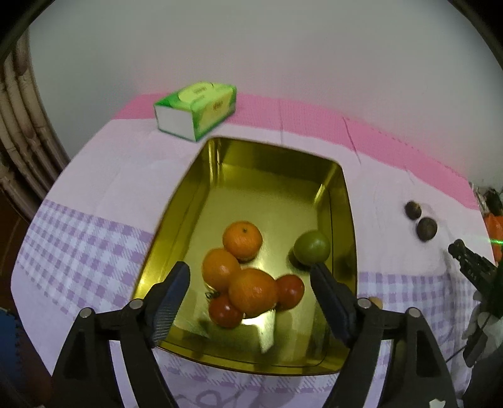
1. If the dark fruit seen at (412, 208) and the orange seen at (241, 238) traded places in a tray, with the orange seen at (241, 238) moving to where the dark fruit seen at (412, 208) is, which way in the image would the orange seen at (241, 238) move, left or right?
right
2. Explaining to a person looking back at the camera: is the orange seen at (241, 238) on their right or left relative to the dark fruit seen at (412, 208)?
right
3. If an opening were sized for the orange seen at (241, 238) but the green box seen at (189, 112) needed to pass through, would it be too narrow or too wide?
too narrow
